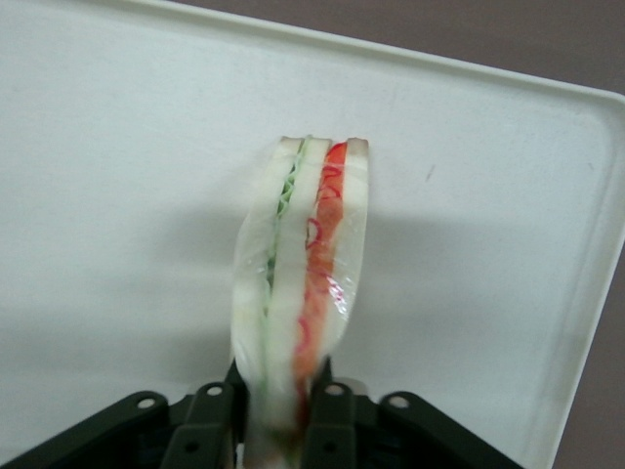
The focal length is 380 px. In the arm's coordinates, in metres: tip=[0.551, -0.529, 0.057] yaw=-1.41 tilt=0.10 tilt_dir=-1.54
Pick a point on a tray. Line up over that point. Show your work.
Tray: at (508, 224)
Spot straight below the gripper: (287, 360)
Error right in the picture ≈ 0.129 m
Error up in the picture ≈ 0.049 m
Picture right, in the arm's axes = (cos(yaw), sin(yaw)) = (cos(-1.41), sin(-1.41)) = (0.160, -0.987)
Picture up, in the arm's axes = (-sin(yaw), cos(yaw)) = (0.987, 0.160)
Move = error right × picture right + error up × picture up = 0.129 × (0.160, -0.987) + 0.049 × (0.987, 0.160) = (0.069, -0.119) m
Target = tip + move = (0.551, -0.529) + (0.069, -0.119) = (0.620, -0.648) m
Distance to move = √(0.069² + (-0.119)²) = 0.138 m
Lined up before the move (within 0.02 m)? 0.138 ≥ 0.02, so no
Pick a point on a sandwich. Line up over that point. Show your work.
Sandwich: at (301, 282)
Spot straight below the gripper: (287, 360)
Error right in the picture ≈ 0.006 m
Error up in the picture ≈ 0.042 m
Picture right, in the arm's axes = (cos(yaw), sin(yaw)) = (cos(-1.41), sin(-1.41)) = (0.160, -0.987)
Picture up, in the arm's axes = (-sin(yaw), cos(yaw)) = (0.987, 0.160)
Move = error right × picture right + error up × picture up = 0.006 × (0.160, -0.987) + 0.042 × (0.987, 0.160) = (0.042, 0.001) m
Target = tip + move = (0.551, -0.529) + (0.042, 0.001) = (0.593, -0.528) m
Distance to move = √(0.042² + 0.001²) = 0.042 m
Lined up before the move (within 0.02 m)? 0.042 ≥ 0.02, so no
